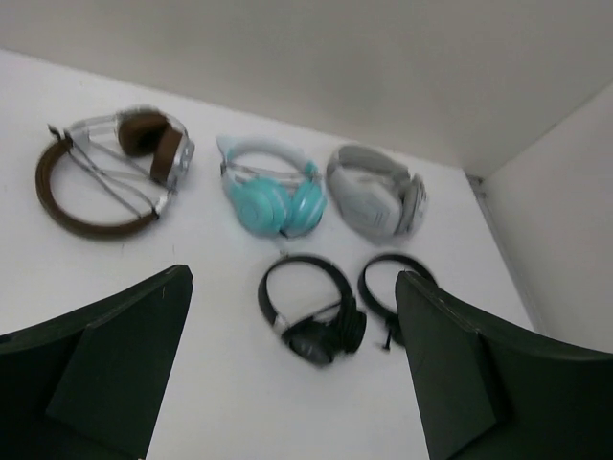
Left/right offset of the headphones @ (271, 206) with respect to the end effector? left 1.8 inches
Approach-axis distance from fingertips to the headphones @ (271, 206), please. 11.5 inches
